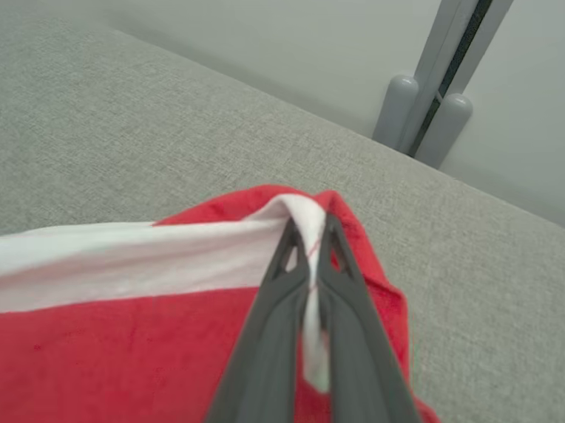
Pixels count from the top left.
(1) What's the spatial distance between the spot at 137,48 and the spot at 563,415 in inches?
Solution: approx. 13.0 inches
(2) Between the spot at 19,197 and the spot at 394,20, what's the distance in inches?
Solution: approx. 15.6 inches
(3) What's the depth of the spot at 19,197 in this frame in inches?
Solution: approx. 7.1 inches
